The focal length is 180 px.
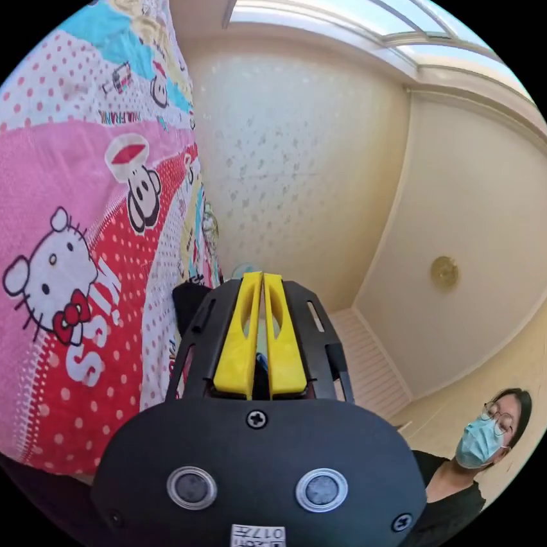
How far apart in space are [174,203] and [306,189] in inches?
57.88

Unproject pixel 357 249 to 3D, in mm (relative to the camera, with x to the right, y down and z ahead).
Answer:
(1180, -343, 2389)

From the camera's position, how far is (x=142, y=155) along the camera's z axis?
24.6 cm

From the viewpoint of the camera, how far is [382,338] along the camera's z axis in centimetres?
271.1

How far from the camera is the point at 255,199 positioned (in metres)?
1.555

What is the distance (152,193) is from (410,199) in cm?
255.8

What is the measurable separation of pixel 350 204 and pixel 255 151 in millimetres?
1202

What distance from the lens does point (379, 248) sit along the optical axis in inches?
97.41

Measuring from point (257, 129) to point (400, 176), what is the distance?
1.847 metres

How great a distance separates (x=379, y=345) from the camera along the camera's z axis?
2792mm

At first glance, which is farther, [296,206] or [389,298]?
[389,298]

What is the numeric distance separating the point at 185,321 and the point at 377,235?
8.858ft

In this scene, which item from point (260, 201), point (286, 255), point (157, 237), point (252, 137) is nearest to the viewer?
point (157, 237)

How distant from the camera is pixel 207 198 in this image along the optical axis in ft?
4.546

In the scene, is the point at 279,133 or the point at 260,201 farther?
the point at 260,201

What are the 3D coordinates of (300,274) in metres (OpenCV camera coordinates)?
(0.361, 0.012, 2.372)

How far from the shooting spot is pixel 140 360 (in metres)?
0.137

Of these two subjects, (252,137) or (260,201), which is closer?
(252,137)

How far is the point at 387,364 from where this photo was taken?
259.2 cm

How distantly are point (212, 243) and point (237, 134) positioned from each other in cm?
88.2

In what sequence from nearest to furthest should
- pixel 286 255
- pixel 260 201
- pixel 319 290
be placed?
pixel 260 201, pixel 286 255, pixel 319 290

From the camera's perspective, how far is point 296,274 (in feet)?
7.710

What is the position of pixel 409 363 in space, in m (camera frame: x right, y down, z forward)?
(2.164, 1.388, 2.167)
